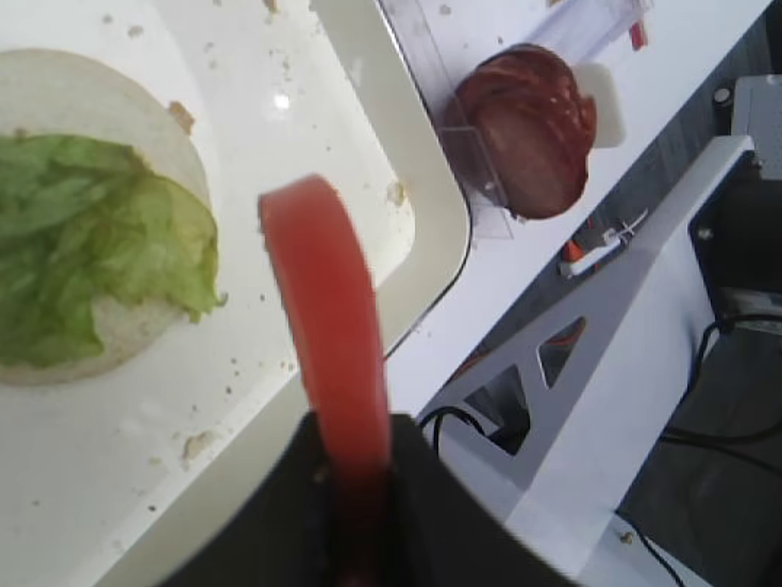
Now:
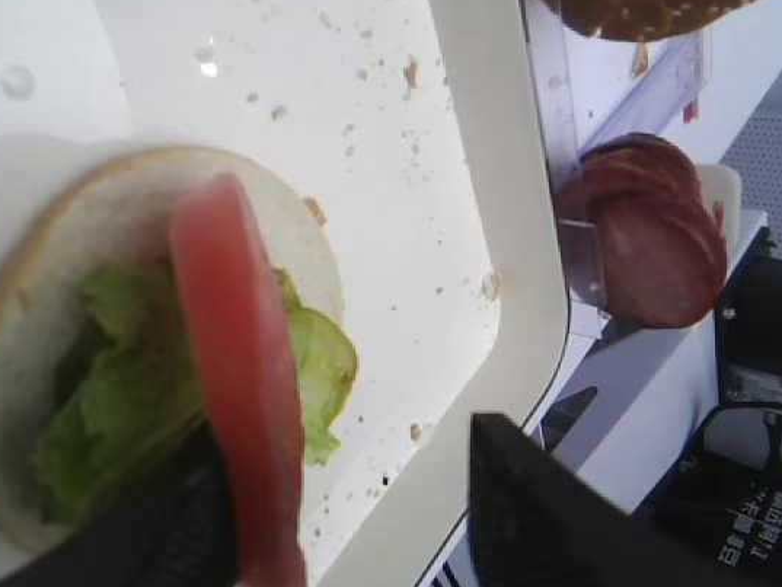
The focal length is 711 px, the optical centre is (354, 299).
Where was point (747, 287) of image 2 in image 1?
[726, 207]
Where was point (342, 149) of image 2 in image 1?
[205, 63]
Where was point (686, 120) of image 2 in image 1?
[635, 48]
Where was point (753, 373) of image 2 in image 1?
[745, 294]
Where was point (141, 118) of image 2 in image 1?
[8, 34]
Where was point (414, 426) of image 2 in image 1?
hidden
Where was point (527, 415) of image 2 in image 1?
[432, 303]
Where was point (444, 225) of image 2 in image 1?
[331, 133]
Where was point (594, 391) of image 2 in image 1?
[583, 320]
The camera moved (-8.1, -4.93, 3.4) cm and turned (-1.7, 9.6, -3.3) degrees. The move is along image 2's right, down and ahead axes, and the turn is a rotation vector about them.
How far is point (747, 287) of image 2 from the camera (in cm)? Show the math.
In image 1: (726, 207)
Lens distortion: small
Without the rotation = (726, 207) rotated by (1.7, -9.6, 3.3) degrees = (591, 209)
Shift in x = 591 − 747 = -156 px
Pixels from centre = 591 − 354 = 237 px
Depth = (focal length × move right − pixels from centre × move ahead) ÷ shift = (711 × (-8.1) − 237 × 3.4) ÷ (-156) = (-5759.1 − 805.8) ÷ (-156) = -6564.9 ÷ (-156) = 42.1 cm
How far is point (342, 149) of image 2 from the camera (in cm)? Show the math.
In image 1: (205, 63)
Lens distortion: small
Without the rotation = (205, 63) rotated by (1.7, -9.6, 3.3) degrees = (88, 14)
Shift in x = 88 − 342 = -254 px
Pixels from centre = 88 − 354 = -266 px
Depth = (focal length × move right − pixels from centre × move ahead) ÷ shift = (711 × (-8.1) − (-266) × 3.4) ÷ (-254) = (-5759.1 − (-904.4)) ÷ (-254) = -4854.7 ÷ (-254) = 19.1 cm
